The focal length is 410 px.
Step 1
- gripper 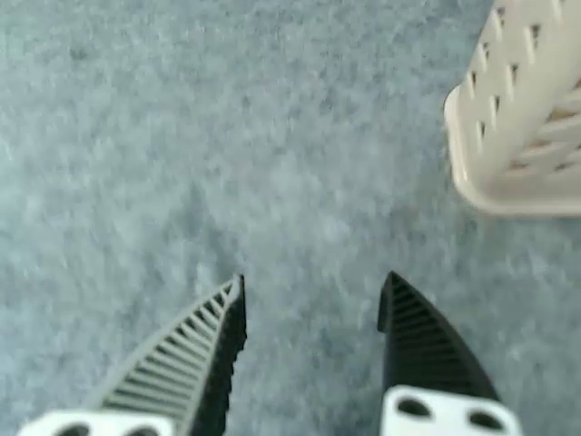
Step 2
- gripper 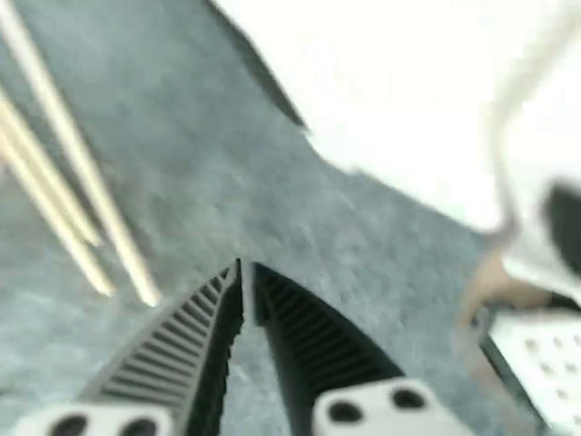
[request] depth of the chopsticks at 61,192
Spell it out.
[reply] Sixteen centimetres.
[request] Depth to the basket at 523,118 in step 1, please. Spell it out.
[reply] Thirteen centimetres.
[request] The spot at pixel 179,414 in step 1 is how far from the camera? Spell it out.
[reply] Eight centimetres.
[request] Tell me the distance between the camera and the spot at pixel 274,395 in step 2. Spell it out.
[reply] Sixteen centimetres.
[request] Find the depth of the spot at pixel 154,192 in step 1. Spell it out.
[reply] Twenty-one centimetres.
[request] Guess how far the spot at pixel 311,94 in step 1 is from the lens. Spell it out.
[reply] Twenty-two centimetres.
